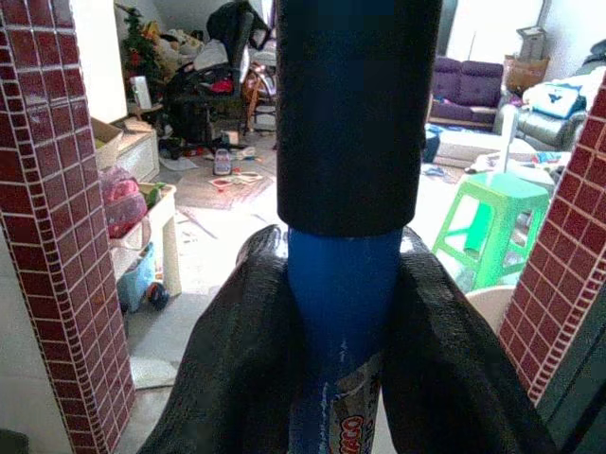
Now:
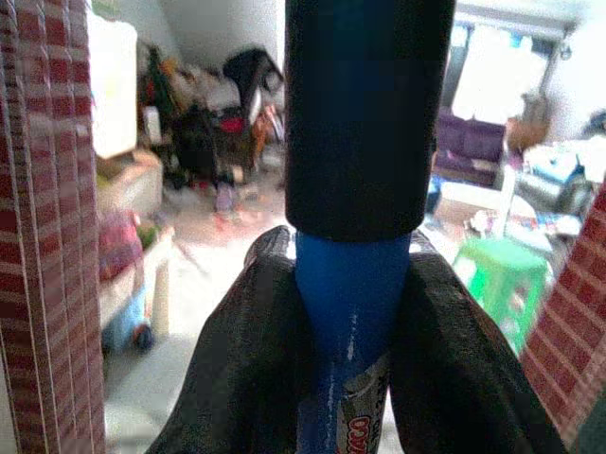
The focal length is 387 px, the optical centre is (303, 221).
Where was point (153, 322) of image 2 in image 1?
[165, 279]
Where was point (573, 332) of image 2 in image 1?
[574, 241]
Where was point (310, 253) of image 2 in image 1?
on the gripper
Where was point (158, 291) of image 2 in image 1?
[166, 250]
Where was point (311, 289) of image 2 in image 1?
on the gripper
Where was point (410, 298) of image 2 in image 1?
on the gripper
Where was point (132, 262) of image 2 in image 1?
[137, 219]
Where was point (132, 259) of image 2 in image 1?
[137, 216]
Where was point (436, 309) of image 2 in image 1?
on the gripper
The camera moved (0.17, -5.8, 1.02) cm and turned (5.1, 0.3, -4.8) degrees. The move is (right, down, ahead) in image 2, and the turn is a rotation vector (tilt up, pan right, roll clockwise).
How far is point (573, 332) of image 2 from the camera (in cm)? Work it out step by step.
In image 1: (574, 241)
Lens distortion: small
Corrected for the turn = (574, 241) rotated by (-5.1, -0.3, 4.8) degrees = (570, 298)
Shift in y = 298 − 332 = -34 px
Pixels from centre = 298 − 221 = 77 px
Depth = (focal length × move down − pixels from centre × move ahead) ÷ shift = (387 × (-5.8) − 77 × 1.02) ÷ (-34) = (-2244.6 − 78.54) ÷ (-34) = -2323.14 ÷ (-34) = 68.3 cm
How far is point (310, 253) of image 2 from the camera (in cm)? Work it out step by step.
In image 1: it moves with the camera, so can't triangulate
Estimated depth ≈ 6.4 cm
